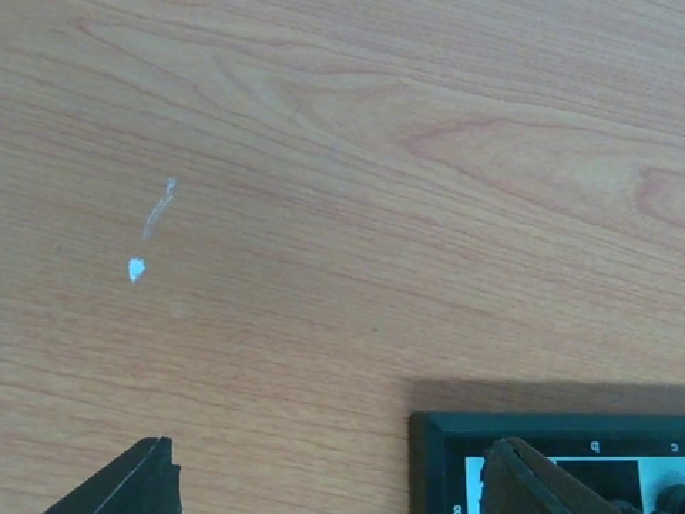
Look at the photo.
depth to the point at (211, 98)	215 millimetres
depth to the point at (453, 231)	222 millimetres
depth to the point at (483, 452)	182 millimetres
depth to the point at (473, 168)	233 millimetres
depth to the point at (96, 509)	67 millimetres
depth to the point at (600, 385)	217 millimetres
